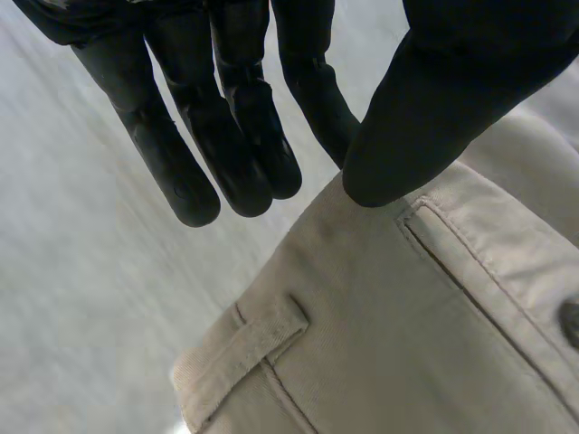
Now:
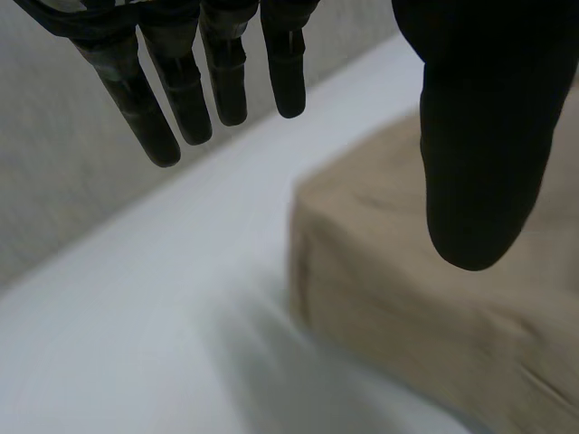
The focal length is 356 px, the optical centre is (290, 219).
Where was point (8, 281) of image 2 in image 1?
out of view
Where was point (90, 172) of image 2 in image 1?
[137, 397]
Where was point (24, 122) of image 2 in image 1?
[82, 362]
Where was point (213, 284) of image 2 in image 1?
out of view
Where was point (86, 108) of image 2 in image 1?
[136, 338]
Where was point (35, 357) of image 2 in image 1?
out of view
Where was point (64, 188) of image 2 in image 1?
[112, 419]
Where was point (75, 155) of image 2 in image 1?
[124, 384]
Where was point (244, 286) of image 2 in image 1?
out of view
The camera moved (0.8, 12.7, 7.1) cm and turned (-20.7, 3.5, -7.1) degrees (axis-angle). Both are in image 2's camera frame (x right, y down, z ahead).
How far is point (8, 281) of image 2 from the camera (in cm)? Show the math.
In image 1: out of view, so can't triangulate
Depth ≈ 60.3 cm
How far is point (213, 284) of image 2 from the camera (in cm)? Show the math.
In image 1: out of view, so can't triangulate
Depth ≈ 40.5 cm
